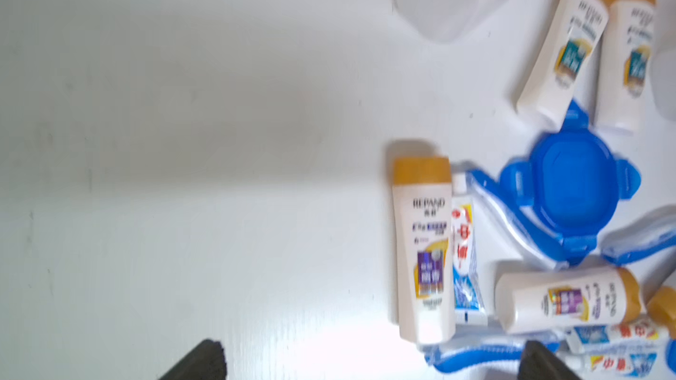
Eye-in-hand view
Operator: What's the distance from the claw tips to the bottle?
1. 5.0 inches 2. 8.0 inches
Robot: 1.
